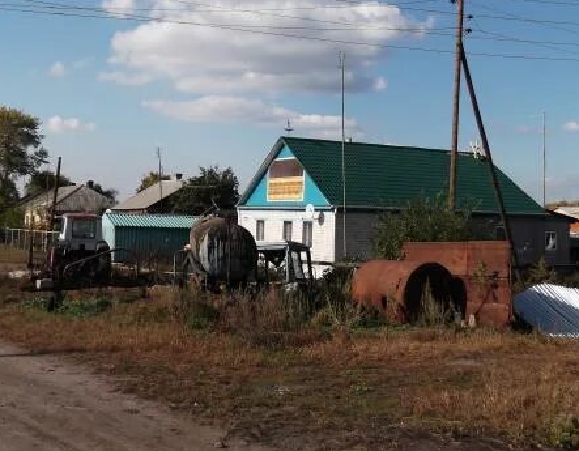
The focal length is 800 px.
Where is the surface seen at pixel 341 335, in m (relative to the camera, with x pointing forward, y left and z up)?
(14.06, -0.90, -1.89)

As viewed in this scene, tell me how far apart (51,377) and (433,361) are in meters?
5.59

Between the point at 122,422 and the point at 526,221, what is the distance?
105 feet

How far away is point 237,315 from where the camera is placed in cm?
1430

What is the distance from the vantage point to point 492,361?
12324mm

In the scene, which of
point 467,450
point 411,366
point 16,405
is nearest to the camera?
point 467,450

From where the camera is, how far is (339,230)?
3047 cm

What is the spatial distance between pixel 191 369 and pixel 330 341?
3241 millimetres

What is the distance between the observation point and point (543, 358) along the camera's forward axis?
41.2ft

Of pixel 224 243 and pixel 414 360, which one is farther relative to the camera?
pixel 224 243

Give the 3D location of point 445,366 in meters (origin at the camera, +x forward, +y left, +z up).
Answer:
(11.85, -2.24, -2.03)

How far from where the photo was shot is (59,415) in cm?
833

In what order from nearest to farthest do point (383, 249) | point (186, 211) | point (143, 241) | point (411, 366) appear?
point (411, 366)
point (383, 249)
point (143, 241)
point (186, 211)

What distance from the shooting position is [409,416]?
27.7 ft

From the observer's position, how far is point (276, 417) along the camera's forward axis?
8.38m

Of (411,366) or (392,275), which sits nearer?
(411,366)

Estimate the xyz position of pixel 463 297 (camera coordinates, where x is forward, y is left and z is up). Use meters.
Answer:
(16.94, -3.58, -1.48)

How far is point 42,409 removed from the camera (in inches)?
336

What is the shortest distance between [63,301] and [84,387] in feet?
30.2

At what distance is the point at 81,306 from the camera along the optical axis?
17709 millimetres

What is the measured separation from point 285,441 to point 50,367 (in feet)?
16.1

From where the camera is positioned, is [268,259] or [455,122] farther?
[455,122]

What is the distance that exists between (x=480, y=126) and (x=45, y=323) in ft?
44.7
